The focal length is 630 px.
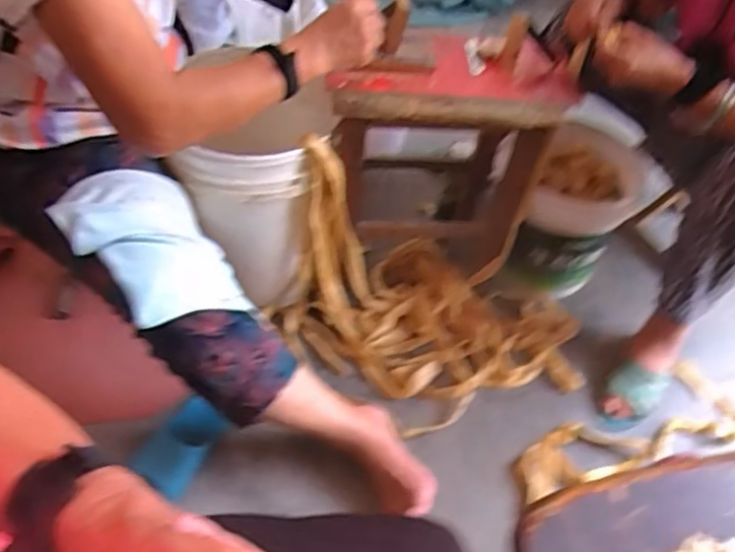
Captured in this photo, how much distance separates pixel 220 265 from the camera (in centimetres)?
79.5

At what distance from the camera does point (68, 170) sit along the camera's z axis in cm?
84.9

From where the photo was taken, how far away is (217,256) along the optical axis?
2.620 ft

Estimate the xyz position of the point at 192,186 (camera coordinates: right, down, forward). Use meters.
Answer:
(-0.265, -0.135, 0.960)

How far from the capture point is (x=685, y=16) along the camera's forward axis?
109.6 centimetres

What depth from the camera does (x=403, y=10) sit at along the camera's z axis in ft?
3.03

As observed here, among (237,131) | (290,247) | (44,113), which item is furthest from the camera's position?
(237,131)

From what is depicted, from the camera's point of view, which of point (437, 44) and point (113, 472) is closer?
point (113, 472)

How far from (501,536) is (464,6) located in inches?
73.95

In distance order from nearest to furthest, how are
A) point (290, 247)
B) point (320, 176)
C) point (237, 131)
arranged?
1. point (320, 176)
2. point (290, 247)
3. point (237, 131)

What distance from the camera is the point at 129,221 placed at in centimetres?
77.9

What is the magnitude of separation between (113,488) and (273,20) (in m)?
1.04

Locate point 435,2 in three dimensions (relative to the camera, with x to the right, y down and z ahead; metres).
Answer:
(0.236, -0.942, 2.181)

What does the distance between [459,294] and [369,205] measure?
346 millimetres

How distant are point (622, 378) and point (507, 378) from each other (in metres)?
0.20

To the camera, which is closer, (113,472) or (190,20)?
(113,472)

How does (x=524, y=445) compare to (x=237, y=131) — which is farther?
(x=237, y=131)

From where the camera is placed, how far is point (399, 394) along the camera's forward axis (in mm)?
1052

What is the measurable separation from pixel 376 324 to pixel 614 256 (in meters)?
0.65

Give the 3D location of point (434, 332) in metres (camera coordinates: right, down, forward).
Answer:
(0.119, 0.101, 1.131)

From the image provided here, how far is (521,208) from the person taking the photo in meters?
1.08

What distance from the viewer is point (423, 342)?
112.9 cm

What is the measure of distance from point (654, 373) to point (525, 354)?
8.56 inches
